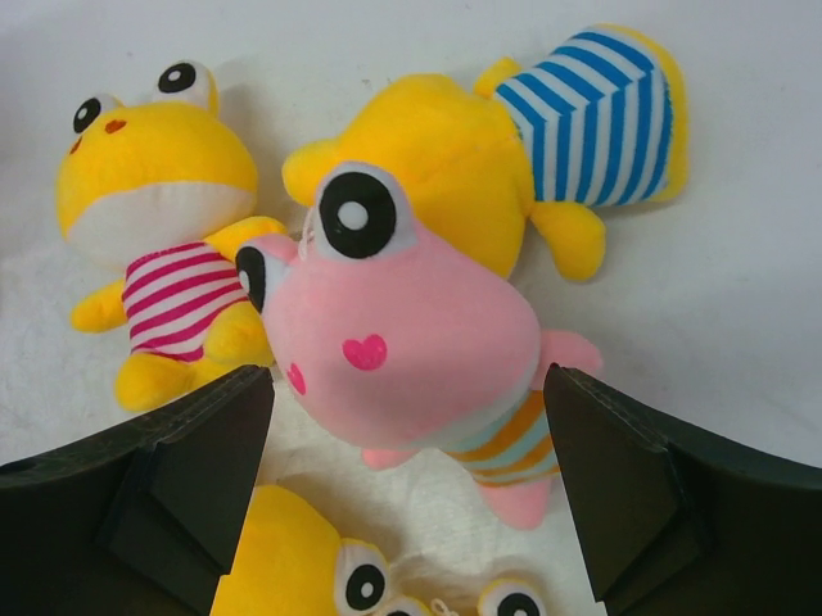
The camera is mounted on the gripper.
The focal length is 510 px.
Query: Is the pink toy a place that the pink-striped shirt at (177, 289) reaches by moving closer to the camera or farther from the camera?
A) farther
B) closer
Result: B
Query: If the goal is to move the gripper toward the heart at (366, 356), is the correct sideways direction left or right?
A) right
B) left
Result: B
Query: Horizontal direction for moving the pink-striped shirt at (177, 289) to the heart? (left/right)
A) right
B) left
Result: A
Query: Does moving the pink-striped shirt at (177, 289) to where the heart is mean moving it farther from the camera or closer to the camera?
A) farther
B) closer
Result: B
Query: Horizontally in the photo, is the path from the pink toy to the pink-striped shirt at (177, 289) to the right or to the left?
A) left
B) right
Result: A
